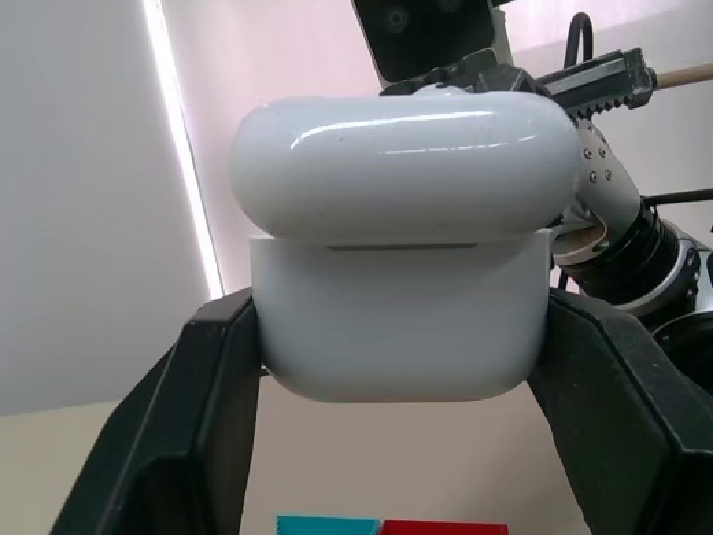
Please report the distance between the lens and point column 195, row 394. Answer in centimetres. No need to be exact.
About 7cm
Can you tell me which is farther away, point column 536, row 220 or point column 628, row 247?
Point column 628, row 247
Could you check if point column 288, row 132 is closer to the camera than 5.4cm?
No
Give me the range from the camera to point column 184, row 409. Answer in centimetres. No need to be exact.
About 6cm
